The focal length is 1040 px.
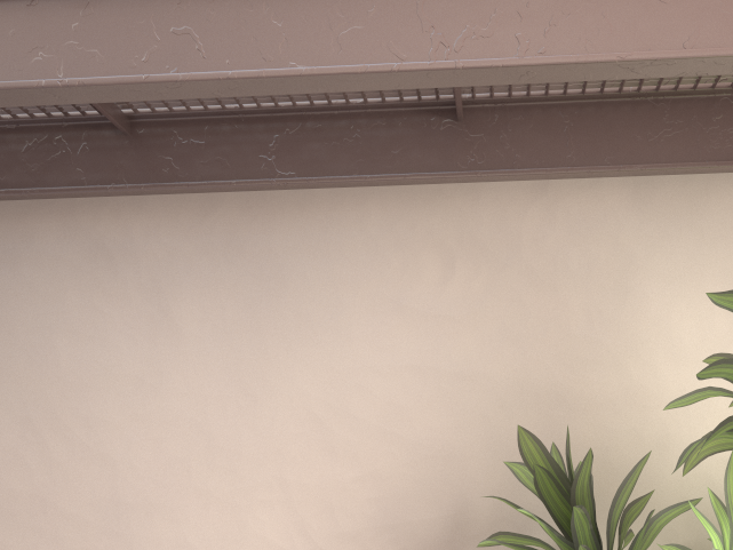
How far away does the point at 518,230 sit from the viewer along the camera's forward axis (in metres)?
2.81

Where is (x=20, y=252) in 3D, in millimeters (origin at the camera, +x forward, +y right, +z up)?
(2970, -926, 48)

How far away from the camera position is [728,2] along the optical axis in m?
2.12

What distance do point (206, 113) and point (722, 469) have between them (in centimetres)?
162

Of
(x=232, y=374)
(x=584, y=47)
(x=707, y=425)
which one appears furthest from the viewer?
(x=232, y=374)

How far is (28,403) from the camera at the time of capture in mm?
2891

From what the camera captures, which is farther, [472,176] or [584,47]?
[472,176]

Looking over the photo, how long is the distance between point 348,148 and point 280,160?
18cm

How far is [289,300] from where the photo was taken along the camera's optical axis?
9.36ft

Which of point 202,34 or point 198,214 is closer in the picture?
point 202,34

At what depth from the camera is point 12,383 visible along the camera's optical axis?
114 inches

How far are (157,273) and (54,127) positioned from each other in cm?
46

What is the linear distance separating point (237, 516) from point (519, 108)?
4.21ft

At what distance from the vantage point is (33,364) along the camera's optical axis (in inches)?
115

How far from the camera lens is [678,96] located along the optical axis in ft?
9.22

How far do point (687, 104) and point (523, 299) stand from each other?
2.05ft

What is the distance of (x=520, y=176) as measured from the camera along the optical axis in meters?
2.80

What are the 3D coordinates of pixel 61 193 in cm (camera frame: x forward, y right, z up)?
(294, -80, 19)

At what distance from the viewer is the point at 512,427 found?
8.91 ft

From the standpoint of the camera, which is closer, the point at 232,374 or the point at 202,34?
the point at 202,34

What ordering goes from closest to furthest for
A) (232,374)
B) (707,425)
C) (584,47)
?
(584,47), (707,425), (232,374)

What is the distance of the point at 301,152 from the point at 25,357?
0.92 meters

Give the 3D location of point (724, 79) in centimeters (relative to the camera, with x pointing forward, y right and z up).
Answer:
(274, 88, 46)
